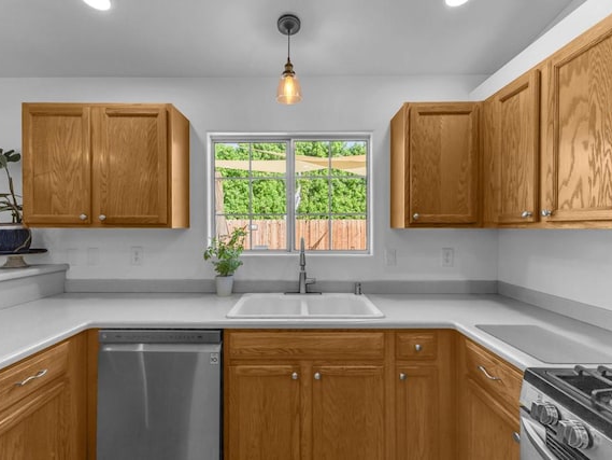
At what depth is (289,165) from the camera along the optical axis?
97.1 inches

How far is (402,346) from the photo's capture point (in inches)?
67.3

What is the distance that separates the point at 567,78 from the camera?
1.40m

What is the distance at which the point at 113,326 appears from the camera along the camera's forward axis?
5.38 feet

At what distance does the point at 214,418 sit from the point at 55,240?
1719mm

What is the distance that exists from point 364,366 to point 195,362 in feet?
2.76

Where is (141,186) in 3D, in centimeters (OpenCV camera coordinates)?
(-99, -26, 199)

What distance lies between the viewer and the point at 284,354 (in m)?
1.69

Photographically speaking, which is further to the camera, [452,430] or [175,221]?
[175,221]

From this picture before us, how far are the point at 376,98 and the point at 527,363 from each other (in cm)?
184

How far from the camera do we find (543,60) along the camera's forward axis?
1.53 meters

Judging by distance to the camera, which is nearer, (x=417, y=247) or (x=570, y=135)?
(x=570, y=135)

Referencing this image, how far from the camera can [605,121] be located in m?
1.22

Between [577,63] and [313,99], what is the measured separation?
146cm

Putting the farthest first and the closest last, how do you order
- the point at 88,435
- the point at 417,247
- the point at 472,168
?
the point at 417,247
the point at 472,168
the point at 88,435

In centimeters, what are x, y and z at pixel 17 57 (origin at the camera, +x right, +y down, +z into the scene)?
(-191, -114, 216)

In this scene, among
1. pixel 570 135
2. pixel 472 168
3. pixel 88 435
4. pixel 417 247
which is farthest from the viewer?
pixel 417 247

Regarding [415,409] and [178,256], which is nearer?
[415,409]

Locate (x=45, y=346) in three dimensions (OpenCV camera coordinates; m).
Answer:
(-1.07, 0.48, 1.35)

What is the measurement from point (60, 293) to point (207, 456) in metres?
1.53

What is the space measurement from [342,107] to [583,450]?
2.12 metres

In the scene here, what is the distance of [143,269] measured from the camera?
235 cm

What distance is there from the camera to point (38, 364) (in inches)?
52.6
